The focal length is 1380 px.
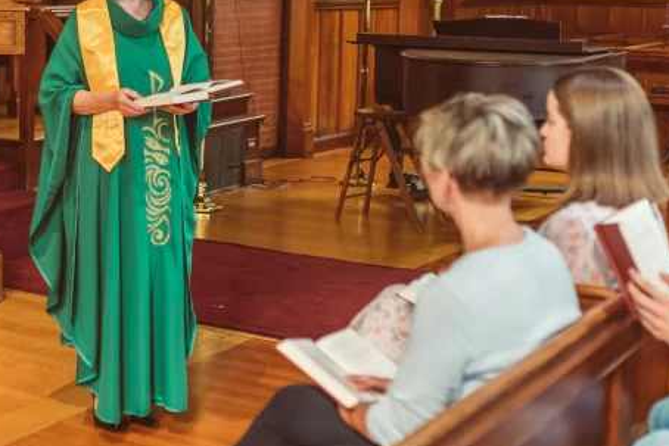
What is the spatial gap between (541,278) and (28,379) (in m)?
2.69

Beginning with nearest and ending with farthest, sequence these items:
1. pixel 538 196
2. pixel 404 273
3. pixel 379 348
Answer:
pixel 379 348 < pixel 404 273 < pixel 538 196

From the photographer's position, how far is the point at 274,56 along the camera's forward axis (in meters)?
10.0

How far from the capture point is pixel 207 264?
660 centimetres

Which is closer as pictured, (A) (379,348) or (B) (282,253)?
(A) (379,348)

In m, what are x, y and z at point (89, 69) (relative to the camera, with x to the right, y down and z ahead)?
(-0.74, -0.46, 4.16)

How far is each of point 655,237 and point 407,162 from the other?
7.99m

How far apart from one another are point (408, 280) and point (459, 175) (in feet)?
13.1

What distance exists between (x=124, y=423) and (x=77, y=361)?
482 mm

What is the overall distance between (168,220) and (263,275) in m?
2.16

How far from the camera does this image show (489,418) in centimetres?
216

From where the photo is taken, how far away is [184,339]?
439 centimetres

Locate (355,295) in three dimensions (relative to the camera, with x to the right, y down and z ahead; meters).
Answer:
(0.09, 0.32, 6.08)

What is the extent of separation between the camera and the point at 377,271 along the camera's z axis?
258 inches

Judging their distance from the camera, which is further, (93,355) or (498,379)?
(93,355)

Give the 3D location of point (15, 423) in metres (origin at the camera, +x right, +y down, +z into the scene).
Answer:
(-1.00, 0.63, 4.30)

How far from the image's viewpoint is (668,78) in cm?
1213

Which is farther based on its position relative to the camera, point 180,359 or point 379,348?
point 180,359

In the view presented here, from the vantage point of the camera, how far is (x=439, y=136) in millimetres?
2416

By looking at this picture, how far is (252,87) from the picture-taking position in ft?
32.2

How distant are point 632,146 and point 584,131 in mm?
108

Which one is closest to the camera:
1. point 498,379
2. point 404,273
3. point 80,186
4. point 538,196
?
point 498,379

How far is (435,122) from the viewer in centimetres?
243
